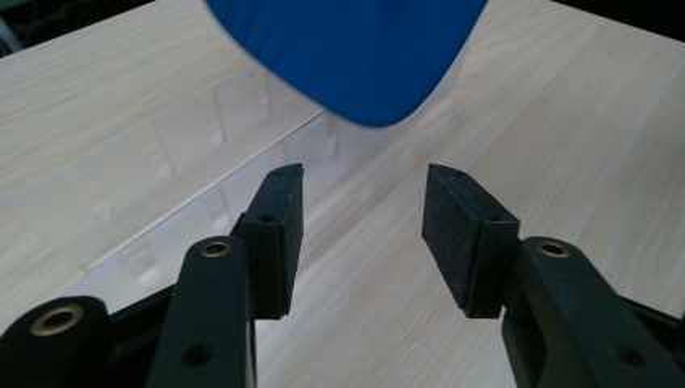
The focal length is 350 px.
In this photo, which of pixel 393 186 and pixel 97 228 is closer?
pixel 97 228

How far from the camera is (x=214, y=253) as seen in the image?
0.242ft

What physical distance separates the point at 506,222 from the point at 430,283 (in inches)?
5.38

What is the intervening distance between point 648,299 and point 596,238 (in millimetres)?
42

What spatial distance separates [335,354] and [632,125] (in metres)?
0.30

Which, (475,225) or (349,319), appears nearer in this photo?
(475,225)

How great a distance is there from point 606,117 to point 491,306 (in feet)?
0.95

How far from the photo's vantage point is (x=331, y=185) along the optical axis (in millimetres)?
241

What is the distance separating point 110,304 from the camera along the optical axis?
146 millimetres

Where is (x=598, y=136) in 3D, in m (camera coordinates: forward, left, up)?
(0.277, -0.204, 0.046)

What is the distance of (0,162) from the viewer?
261 millimetres

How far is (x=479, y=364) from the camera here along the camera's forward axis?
0.584ft

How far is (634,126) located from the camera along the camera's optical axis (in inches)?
11.14

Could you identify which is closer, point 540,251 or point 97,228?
point 540,251

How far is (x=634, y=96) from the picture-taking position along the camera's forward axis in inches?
12.01

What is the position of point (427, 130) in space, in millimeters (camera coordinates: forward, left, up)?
(281, -68, 51)

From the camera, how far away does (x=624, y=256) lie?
21.5 centimetres
